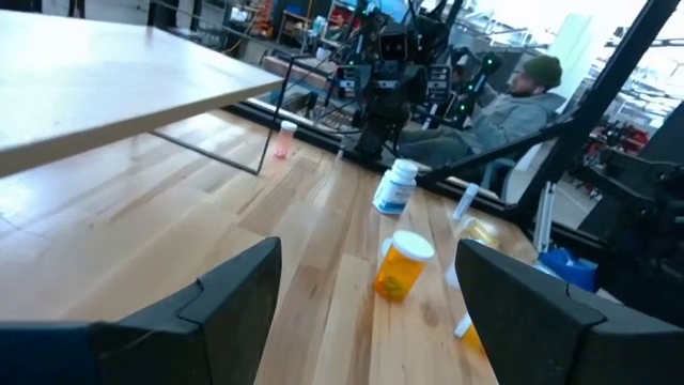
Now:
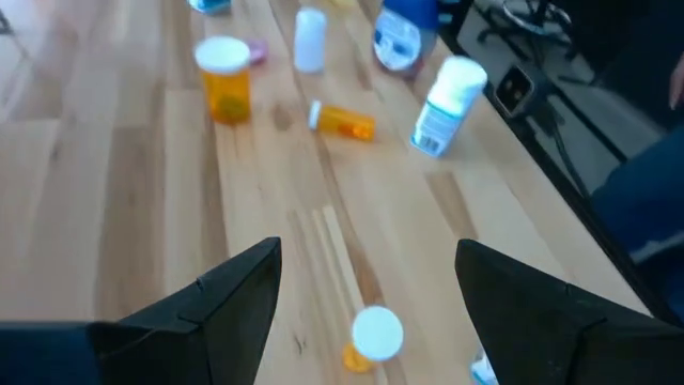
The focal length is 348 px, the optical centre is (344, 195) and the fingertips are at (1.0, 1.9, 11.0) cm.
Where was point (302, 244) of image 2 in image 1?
out of view
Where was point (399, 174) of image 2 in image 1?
out of view
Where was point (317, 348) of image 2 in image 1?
out of view
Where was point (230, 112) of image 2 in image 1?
[391, 291]
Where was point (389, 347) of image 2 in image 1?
out of view
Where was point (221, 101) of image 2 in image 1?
[387, 278]
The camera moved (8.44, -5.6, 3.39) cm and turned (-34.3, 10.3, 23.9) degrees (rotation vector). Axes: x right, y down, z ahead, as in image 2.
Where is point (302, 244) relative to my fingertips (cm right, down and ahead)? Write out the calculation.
Same point in image 1: out of view, so can't triangulate
Depth ≈ 27.8 cm
Right of the camera = (x - centre x) * depth / focal length = (302 - 344) * 27.8 / 348 = -3.4 cm
Down from the camera = (y - centre y) * depth / focal length = (244 - 195) * 27.8 / 348 = 3.9 cm
Offset = (right, down, depth) - fingertips = (-3.4, 3.9, 27.8) - (1.0, 1.9, 11.0) = (-4.4, 2.0, 16.8) cm
Would the fingertips close on that exact spot? no
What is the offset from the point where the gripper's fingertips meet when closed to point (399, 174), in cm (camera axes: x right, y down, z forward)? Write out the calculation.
Same point in image 1: out of view, so can't triangulate
Depth ≈ 33.6 cm
Right of the camera = (x - centre x) * depth / focal length = (399 - 344) * 33.6 / 348 = 5.3 cm
Down from the camera = (y - centre y) * depth / focal length = (174 - 195) * 33.6 / 348 = -2.0 cm
Offset = (right, down, depth) - fingertips = (5.3, -2.0, 33.6) - (1.0, 1.9, 11.0) = (4.3, -3.9, 22.6) cm
Would the fingertips close on that exact spot? no
